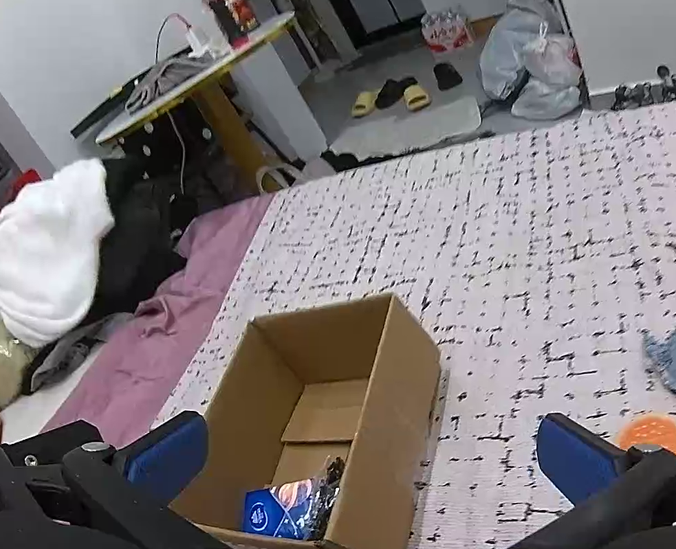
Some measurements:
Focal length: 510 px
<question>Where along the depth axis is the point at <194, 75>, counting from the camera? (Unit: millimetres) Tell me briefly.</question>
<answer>Close to 1030 millimetres.</answer>
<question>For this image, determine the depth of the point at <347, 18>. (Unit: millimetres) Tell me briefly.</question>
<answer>It's roughly 3268 millimetres from the lens.</answer>
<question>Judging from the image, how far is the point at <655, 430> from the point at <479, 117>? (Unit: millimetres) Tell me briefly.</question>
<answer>I get 1683 millimetres.</answer>
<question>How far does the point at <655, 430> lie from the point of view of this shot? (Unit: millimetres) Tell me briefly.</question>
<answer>Looks like 274 millimetres.</answer>
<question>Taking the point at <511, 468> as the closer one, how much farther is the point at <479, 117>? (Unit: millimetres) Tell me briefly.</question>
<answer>Close to 1450 millimetres.</answer>
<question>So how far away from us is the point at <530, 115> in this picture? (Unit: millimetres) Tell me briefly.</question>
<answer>Depth: 1603 millimetres.</answer>
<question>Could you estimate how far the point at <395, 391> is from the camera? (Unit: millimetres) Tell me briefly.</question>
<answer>It's about 348 millimetres away.</answer>
